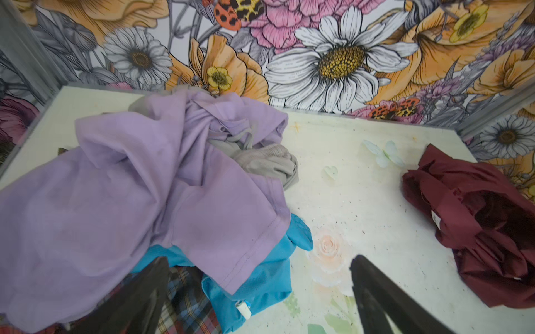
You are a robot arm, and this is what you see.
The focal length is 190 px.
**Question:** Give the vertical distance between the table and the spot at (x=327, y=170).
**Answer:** Its height is 0.0 centimeters.

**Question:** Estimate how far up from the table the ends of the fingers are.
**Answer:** The tips are 23.3 centimeters up.

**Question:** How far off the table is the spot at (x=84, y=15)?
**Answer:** It's 12.4 centimeters up.

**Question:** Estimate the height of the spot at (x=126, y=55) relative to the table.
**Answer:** Its height is 6.1 centimeters.

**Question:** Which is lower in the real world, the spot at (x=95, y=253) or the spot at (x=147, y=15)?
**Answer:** It's the spot at (x=95, y=253).

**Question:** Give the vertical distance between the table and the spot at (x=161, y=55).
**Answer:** Its height is 7.4 centimeters.

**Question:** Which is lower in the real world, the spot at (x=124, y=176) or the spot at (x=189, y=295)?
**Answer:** The spot at (x=189, y=295) is lower.

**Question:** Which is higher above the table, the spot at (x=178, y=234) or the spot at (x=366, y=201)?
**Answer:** It's the spot at (x=178, y=234).

